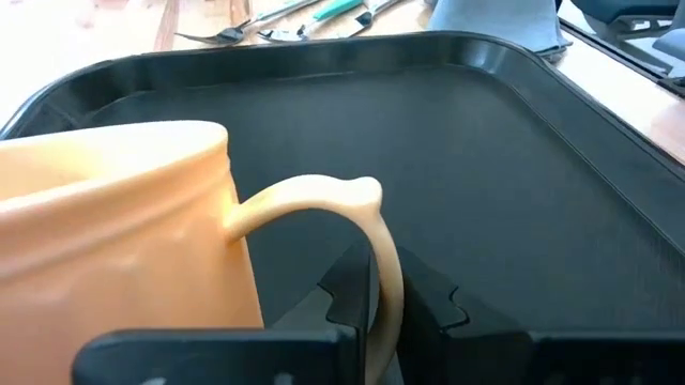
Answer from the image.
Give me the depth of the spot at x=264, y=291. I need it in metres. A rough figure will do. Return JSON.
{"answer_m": 0.17}

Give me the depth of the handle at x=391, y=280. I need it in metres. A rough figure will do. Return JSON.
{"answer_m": 0.08}

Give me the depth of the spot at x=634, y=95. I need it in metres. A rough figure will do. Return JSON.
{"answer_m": 0.28}

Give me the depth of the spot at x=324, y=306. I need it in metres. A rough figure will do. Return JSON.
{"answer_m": 0.07}

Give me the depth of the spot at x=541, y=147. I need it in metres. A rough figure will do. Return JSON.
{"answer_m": 0.24}

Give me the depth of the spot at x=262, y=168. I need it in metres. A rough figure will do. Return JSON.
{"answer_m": 0.22}

